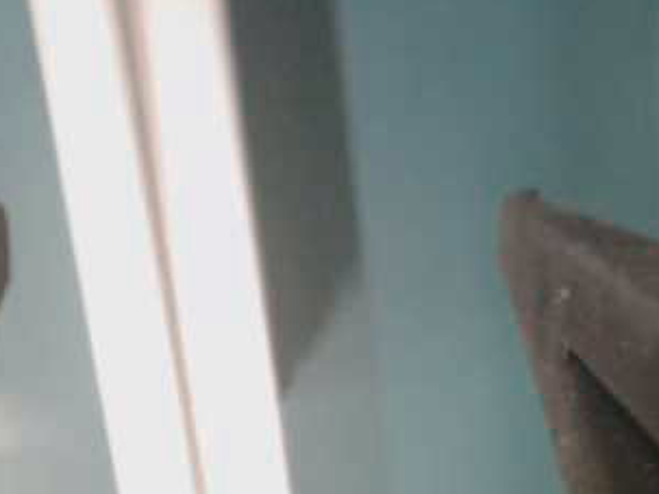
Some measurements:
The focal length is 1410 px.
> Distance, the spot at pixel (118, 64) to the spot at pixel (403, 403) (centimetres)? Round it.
11 cm
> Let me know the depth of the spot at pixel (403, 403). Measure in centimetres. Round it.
31 cm
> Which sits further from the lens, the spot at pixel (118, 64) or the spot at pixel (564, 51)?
the spot at pixel (564, 51)
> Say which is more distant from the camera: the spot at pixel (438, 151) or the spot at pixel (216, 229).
the spot at pixel (438, 151)
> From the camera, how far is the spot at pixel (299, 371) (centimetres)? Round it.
30 cm
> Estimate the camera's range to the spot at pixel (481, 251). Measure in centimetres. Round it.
30 cm
